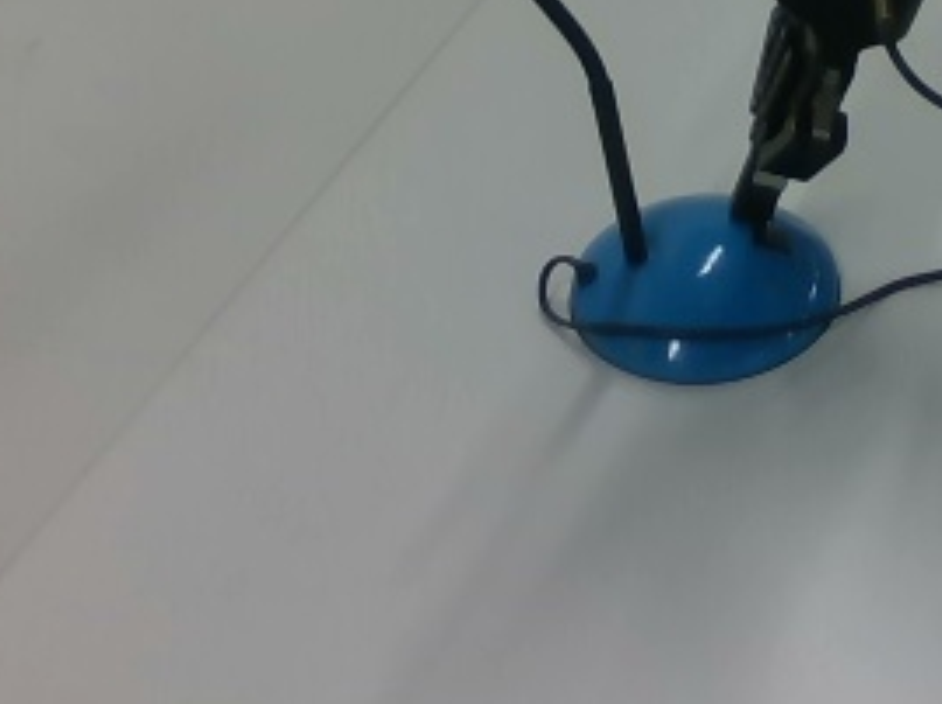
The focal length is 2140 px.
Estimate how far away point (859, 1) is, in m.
0.995
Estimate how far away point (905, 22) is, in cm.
101.4
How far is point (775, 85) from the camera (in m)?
1.043
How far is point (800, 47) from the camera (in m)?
1.040
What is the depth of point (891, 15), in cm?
100.4
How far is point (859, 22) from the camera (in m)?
1.001
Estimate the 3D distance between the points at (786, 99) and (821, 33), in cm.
5.0
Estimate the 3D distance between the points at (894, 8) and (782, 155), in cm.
9.0
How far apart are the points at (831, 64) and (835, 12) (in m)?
0.028
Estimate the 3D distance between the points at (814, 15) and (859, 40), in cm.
2.5
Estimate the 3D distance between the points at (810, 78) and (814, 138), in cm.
2.9
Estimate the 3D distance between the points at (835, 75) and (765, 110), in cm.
5.0
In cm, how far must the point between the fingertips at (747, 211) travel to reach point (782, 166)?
6.0
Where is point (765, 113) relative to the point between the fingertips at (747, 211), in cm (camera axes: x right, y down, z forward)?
0.8, -5.0, -5.2
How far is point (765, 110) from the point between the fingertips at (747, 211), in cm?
7.3
